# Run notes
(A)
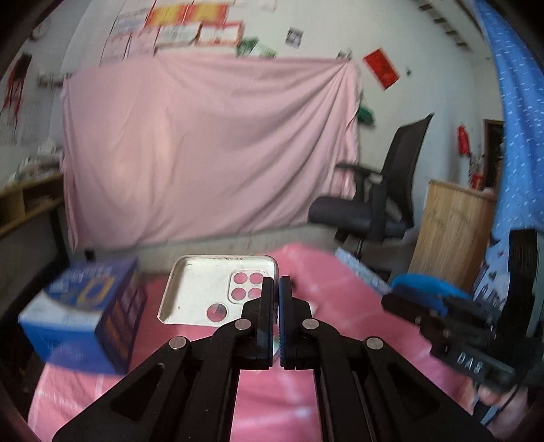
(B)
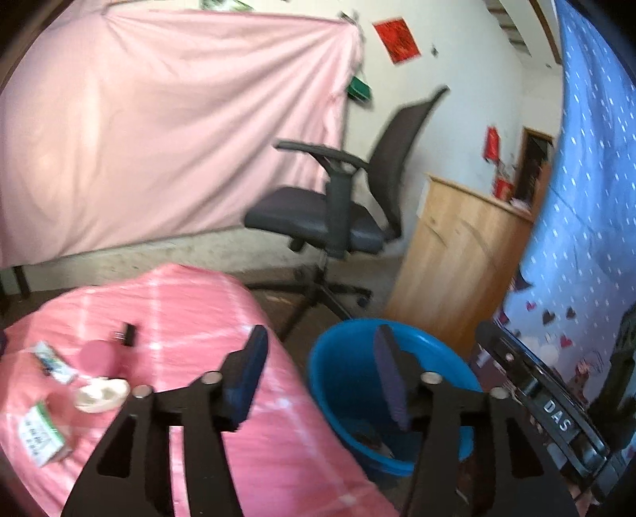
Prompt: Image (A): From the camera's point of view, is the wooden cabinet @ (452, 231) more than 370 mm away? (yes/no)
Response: Yes.

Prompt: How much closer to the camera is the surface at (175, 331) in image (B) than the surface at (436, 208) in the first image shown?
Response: 445 mm.

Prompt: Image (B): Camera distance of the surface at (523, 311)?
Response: 292 mm.

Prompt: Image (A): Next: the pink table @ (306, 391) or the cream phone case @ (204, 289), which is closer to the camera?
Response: The cream phone case.

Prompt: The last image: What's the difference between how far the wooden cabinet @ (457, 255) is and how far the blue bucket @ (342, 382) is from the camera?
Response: 220 mm.

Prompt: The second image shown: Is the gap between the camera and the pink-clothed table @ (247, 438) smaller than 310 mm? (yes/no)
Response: Yes.

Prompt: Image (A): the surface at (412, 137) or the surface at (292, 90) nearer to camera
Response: The surface at (412, 137).

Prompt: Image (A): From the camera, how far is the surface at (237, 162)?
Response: 1101 mm.

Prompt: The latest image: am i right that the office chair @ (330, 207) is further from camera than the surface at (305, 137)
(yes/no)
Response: No.

